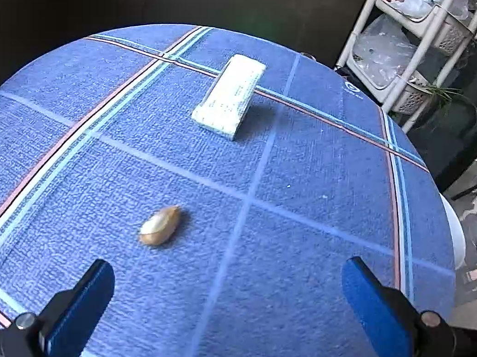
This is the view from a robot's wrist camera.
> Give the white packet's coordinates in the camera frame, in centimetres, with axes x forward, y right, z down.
(24.0, 0.1, -7.2)
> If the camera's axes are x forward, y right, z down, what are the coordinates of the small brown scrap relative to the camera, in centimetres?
(17.5, -4.4, 2.9)
